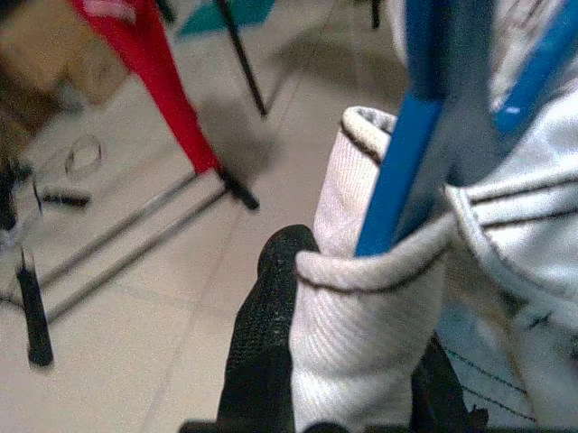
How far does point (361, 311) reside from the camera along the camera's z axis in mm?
62

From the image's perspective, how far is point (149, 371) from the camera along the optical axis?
2.752ft

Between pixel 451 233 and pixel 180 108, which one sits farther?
pixel 180 108

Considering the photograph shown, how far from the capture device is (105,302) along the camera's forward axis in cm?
97.6

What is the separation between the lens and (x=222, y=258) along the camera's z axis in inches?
37.51

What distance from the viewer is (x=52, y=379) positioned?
0.89 metres

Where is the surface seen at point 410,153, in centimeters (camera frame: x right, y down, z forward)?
(1.8, -1.0, 5.7)

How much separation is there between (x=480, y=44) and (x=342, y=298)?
51 millimetres

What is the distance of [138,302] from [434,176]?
1006 mm

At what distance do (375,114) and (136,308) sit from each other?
992 millimetres

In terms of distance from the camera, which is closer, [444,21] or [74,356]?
[444,21]

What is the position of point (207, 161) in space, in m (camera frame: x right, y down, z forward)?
(-0.221, -0.148, 0.954)

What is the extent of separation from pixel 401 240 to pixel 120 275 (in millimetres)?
1083

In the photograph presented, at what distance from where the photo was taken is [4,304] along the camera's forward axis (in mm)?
1080

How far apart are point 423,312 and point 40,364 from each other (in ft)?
3.67

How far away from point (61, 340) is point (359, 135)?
3.670 feet

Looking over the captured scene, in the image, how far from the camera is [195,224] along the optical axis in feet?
3.42

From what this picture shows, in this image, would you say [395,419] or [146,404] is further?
[146,404]

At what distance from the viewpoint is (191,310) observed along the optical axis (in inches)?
35.20

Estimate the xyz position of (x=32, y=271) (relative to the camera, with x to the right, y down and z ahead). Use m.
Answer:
(-0.798, 0.167, 1.121)

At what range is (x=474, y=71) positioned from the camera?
0.07m
